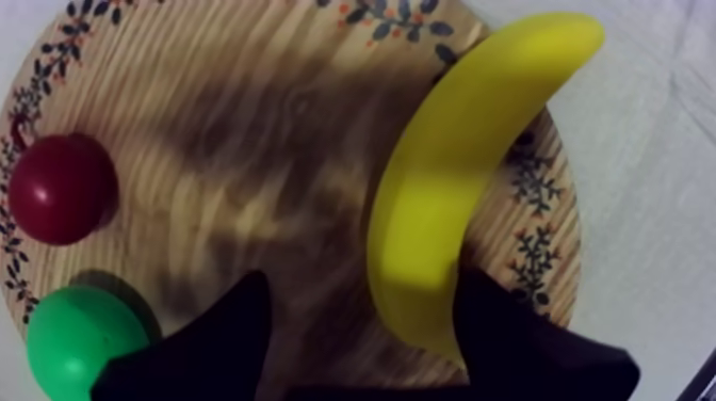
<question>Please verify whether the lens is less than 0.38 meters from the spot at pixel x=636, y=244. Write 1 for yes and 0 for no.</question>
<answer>1</answer>
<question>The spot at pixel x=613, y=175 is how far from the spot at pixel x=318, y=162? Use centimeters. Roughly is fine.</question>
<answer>14 centimeters</answer>
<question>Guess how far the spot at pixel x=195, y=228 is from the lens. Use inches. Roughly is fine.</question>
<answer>7 inches</answer>
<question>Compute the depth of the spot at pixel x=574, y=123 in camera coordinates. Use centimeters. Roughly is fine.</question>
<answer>17 centimeters</answer>
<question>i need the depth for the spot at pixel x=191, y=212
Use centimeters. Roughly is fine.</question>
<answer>17 centimeters</answer>
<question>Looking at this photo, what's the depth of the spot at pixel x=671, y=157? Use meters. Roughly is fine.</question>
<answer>0.17 meters</answer>
